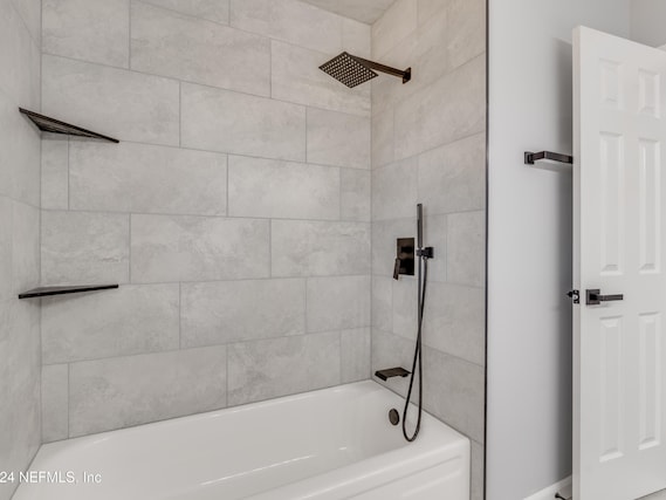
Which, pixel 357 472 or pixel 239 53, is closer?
pixel 357 472

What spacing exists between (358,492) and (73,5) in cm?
224

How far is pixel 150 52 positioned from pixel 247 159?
0.63 metres

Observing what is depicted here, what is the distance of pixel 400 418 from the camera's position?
6.24ft

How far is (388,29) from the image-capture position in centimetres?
216

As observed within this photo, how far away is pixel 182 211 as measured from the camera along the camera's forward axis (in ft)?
6.01

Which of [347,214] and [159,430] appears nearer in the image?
[159,430]

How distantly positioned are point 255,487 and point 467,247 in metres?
1.51

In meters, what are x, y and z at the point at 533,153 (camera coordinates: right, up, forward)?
(0.86, 0.41, 1.59)

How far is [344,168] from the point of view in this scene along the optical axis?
2.23 metres

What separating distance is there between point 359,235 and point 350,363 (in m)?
0.76

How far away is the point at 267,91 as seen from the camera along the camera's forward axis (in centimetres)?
201

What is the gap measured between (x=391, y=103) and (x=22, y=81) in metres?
1.63

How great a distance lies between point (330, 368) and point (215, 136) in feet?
4.59

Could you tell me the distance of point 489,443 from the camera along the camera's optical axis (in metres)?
1.52

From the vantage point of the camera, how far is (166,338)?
181 cm

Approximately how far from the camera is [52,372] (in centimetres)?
162

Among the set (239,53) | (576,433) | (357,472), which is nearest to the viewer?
(357,472)

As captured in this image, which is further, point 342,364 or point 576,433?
point 342,364

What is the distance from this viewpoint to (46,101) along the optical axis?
5.26 feet

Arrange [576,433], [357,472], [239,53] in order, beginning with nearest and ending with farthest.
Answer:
1. [357,472]
2. [576,433]
3. [239,53]

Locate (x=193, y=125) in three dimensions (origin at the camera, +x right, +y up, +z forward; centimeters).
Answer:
(-67, 60, 185)

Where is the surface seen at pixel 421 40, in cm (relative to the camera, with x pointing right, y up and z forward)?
(45, 105, 189)
